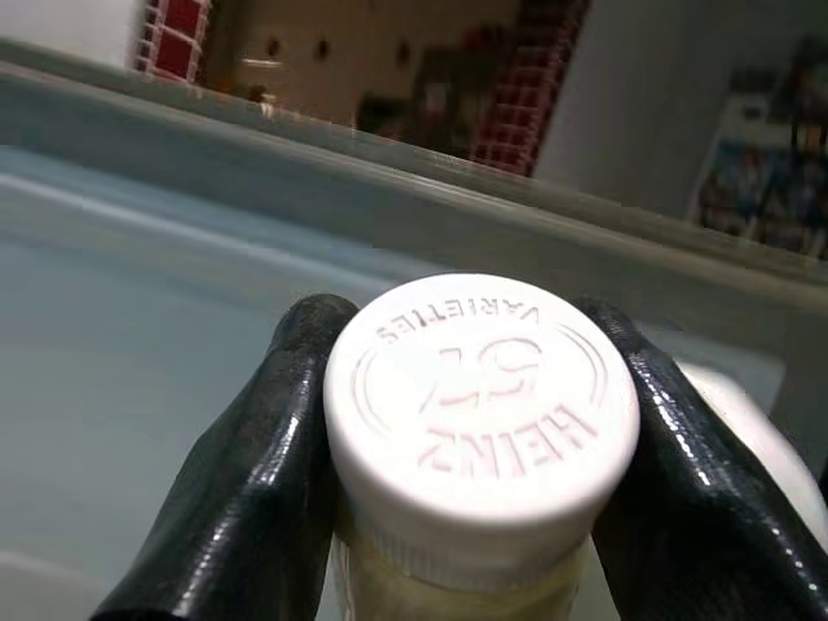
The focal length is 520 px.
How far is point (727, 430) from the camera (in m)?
0.06
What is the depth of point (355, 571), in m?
0.07
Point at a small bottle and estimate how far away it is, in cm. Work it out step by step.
Position in the image: (481, 404)
Edge pixels: (331, 447), (633, 447)
Apparent size = 633 - 331 = 302 px
Real size ≈ 3.5 cm
Distance from the camera = focal length × real size / apparent size = 520 × 3.5 / 302 = 6.0 cm
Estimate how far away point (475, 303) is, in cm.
7.3
